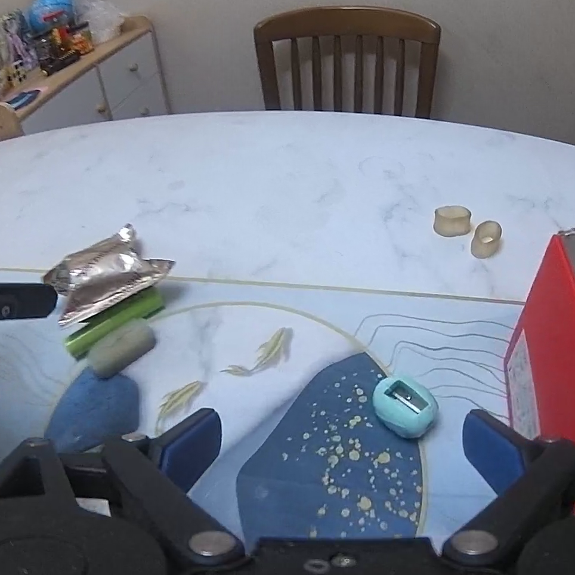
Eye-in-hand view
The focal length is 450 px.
**If this photo were cropped to just its left half, would most of the red box at <558, 352> survive the crop?**
no

**With the gripper at the image centre, which of its sides is more likely to bump the teal sharpener, left or right?**
right

**If the photo were mistakenly rotated 180 degrees and then flipped left-to-right, which side of centre would the teal sharpener be on, left or right?**
right

